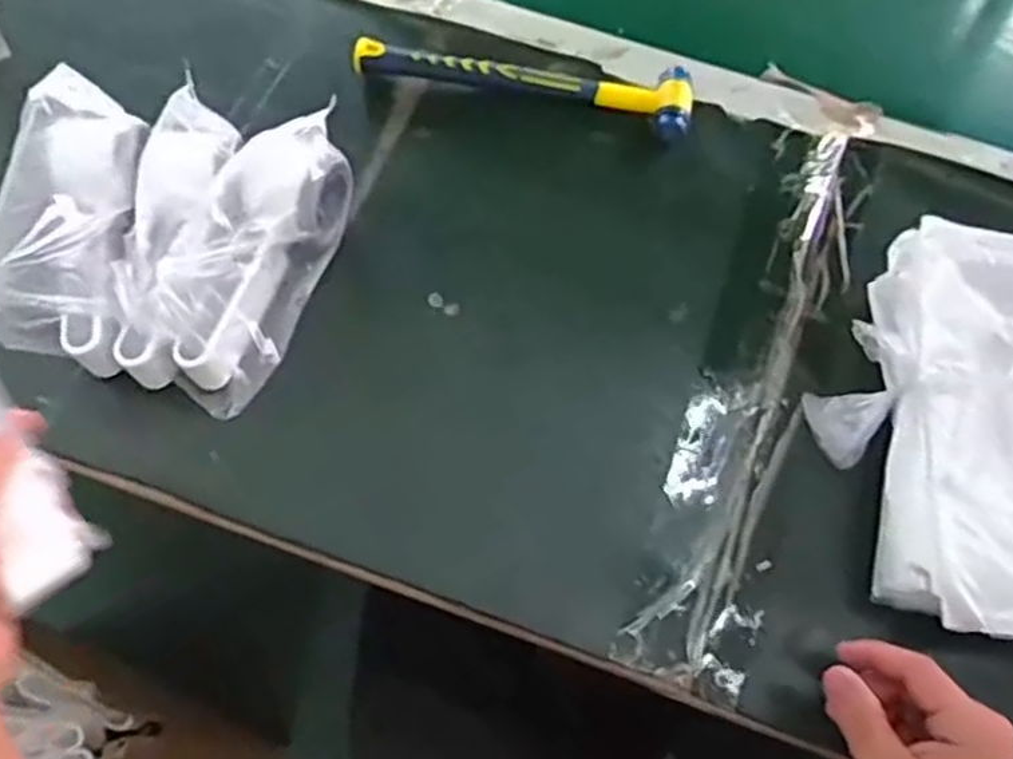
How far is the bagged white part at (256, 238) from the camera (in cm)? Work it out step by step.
Opposite edges: (333, 97), (186, 393)
Physical span ≈ 20.6 cm
Apparent span = sqrt((333 - 186)^2 + (393 - 97)^2) = 330 px
Focal length ≈ 870 px
Distance from the camera = focal length * physical span / apparent span = 870 * 20.6 / 330 = 54.3 cm
